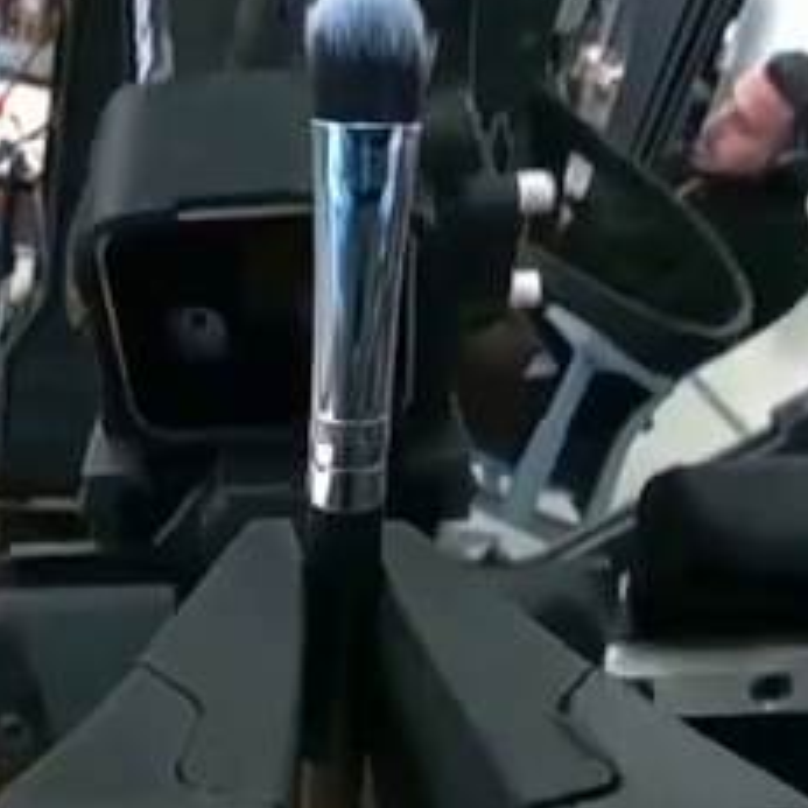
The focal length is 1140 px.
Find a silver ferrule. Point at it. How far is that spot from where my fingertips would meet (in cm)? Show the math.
Where the fingertips would meet: at (347, 584), depth ≈ 11.0 cm
Silver ferrule: at (362, 152), depth ≈ 8.4 cm
Ahead = object depth - fingertip depth = 8.4 - 11.0 = -2.6 cm
Right of the fingertips ≈ -0.1 cm
Down from the fingertips ≈ -3.6 cm
Distance = √(ahead² + right² + down²) = √((-2.6)² + (-0.1)² + (-3.6)²) = 4.4 cm
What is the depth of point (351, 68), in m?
0.08
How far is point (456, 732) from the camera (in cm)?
7.0
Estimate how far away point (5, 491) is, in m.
0.46
